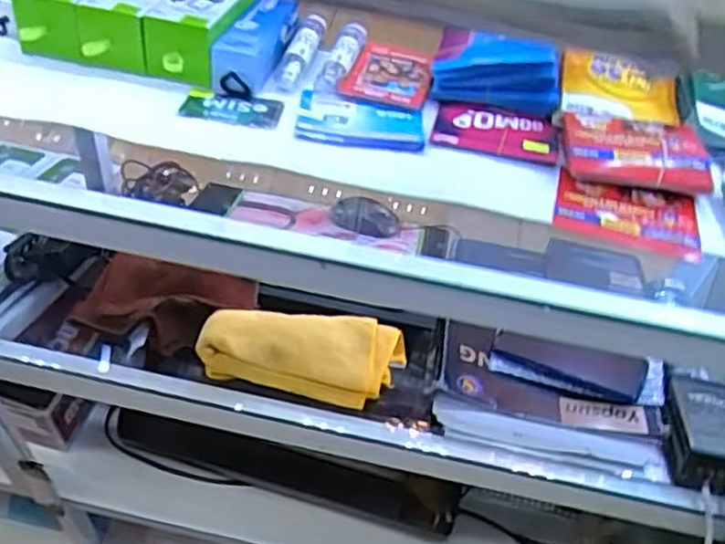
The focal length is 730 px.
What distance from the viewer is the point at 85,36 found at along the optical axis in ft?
2.12

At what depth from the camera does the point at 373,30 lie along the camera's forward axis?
2.383 feet

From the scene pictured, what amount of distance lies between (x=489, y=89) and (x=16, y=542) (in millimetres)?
950

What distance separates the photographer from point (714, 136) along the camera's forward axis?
0.64 metres

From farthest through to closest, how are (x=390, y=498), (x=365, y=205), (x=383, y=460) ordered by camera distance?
(x=390, y=498) > (x=383, y=460) > (x=365, y=205)

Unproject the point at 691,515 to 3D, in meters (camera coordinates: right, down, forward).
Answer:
(0.294, 0.217, 0.649)

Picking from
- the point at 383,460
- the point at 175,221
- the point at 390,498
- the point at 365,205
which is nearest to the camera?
the point at 175,221

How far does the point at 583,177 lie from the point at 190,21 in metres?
0.36

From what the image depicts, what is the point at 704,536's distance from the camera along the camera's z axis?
65.2 centimetres

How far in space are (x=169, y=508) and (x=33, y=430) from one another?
0.18 m

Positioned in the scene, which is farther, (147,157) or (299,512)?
(299,512)

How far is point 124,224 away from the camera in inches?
19.44

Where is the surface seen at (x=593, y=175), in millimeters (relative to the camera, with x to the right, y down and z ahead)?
(187, -78, 589)

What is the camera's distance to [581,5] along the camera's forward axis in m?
0.25

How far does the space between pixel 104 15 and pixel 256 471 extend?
1.703ft

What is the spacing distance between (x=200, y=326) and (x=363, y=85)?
0.28 metres

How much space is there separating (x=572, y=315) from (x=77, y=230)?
34.3 centimetres

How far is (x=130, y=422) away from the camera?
86.4 cm

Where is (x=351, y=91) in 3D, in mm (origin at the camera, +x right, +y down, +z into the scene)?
(-10, -165, 664)

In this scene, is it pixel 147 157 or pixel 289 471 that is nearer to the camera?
pixel 147 157

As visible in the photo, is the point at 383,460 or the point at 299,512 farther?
the point at 299,512

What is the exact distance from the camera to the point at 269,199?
0.59m

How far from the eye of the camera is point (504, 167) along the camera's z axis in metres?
0.60
